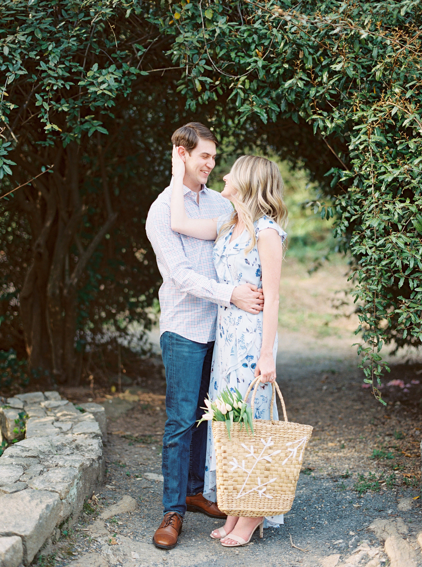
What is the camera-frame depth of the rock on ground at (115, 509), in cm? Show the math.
Edges: (103, 520), (134, 498)
Actual span parallel to the image plane ≈ 21.3 cm
Span in pixels = √((134 − 103)² + (520 − 498)²) = 38 px
Focal length ≈ 510 px
Depth = focal length × actual span ÷ span in pixels = 510 × 21.3 ÷ 38 = 285.9 cm
